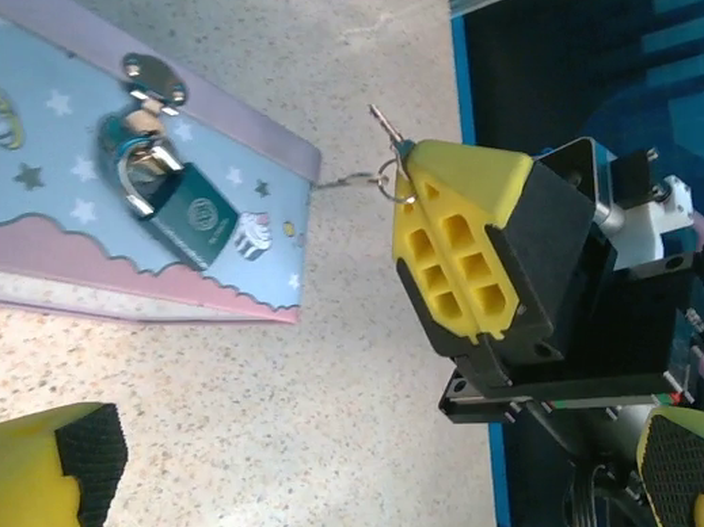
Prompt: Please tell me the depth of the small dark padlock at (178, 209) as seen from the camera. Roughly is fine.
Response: 160 millimetres

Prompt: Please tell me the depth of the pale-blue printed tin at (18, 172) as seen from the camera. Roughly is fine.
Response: 131 millimetres

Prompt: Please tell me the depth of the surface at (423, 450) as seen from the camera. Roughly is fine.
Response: 515 millimetres

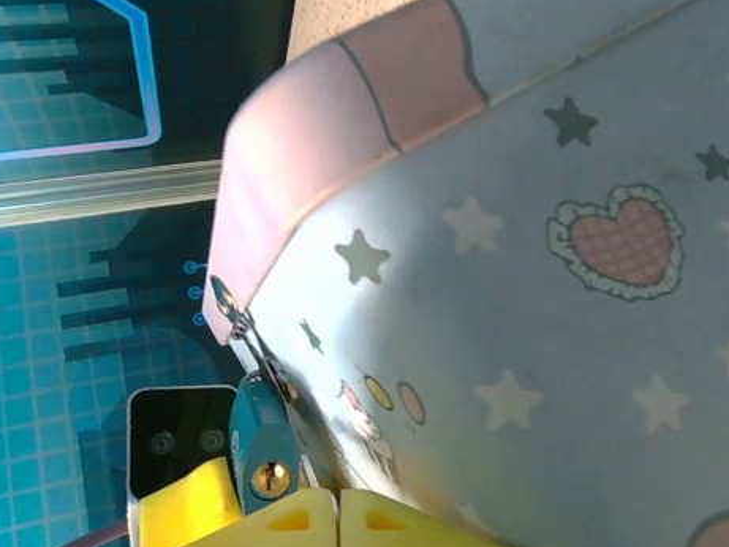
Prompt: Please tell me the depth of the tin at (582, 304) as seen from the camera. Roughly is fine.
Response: 81 millimetres

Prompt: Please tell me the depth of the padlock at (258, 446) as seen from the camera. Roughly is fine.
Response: 129 millimetres

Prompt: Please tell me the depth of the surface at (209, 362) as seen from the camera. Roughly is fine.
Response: 780 millimetres

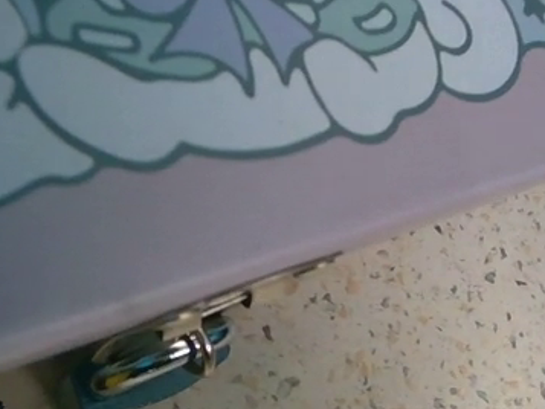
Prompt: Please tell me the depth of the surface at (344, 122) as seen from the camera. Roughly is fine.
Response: 57 millimetres

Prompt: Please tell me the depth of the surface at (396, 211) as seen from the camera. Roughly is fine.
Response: 57 millimetres

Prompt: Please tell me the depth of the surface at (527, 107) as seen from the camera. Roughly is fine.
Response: 71 millimetres

